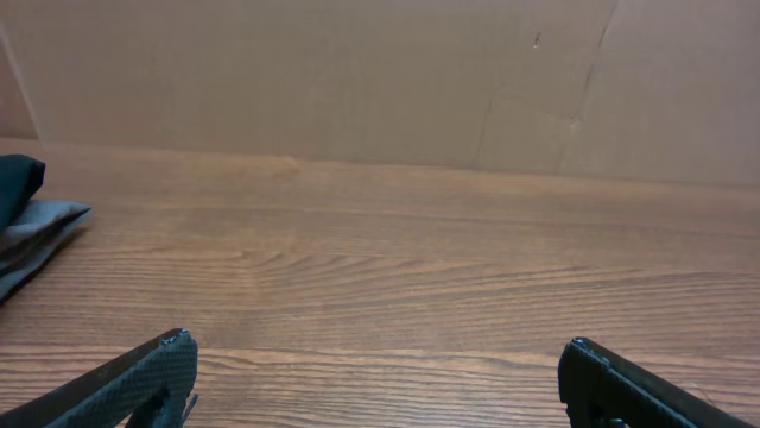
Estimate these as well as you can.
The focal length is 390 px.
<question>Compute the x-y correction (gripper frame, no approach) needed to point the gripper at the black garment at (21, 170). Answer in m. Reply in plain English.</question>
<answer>The alignment correction needed for the black garment at (21, 170) in the gripper's frame is 0.301 meters to the left and 0.035 meters down.</answer>
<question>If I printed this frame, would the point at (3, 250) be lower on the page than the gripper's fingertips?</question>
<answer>No.</answer>
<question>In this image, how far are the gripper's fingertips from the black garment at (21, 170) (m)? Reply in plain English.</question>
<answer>The fingertips are 0.382 meters from the black garment at (21, 170).</answer>
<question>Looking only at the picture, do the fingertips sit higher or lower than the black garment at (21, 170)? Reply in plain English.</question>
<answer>The fingertips are lower in the picture.</answer>
